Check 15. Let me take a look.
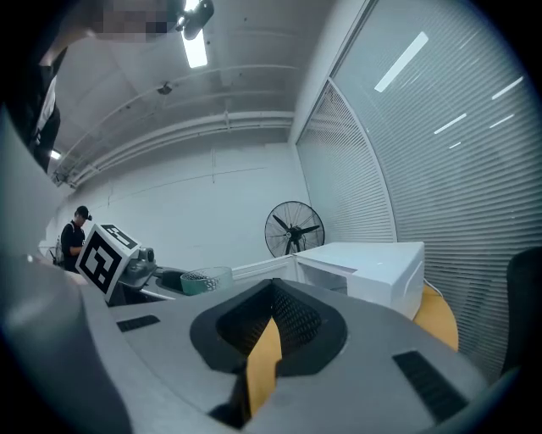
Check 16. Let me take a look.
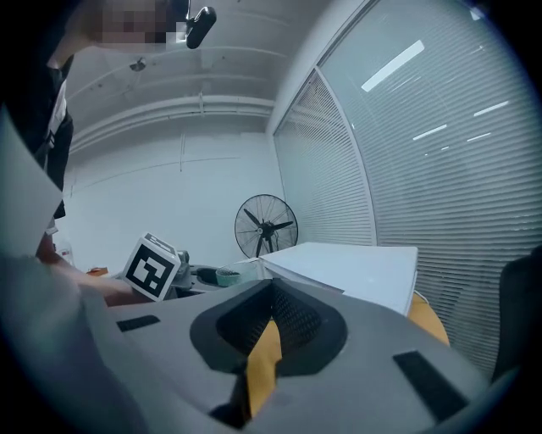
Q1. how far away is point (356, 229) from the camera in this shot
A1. approximately 0.75 metres

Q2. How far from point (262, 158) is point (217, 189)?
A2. approximately 0.81 metres

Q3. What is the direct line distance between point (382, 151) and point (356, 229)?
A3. approximately 0.49 metres

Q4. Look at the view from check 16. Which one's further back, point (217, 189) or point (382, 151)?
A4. point (217, 189)

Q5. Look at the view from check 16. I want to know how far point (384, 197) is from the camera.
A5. approximately 0.55 metres

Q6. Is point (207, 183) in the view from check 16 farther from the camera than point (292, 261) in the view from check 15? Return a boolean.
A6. true

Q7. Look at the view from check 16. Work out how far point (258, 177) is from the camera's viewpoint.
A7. approximately 1.76 metres

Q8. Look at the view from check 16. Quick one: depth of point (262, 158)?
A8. approximately 1.80 metres

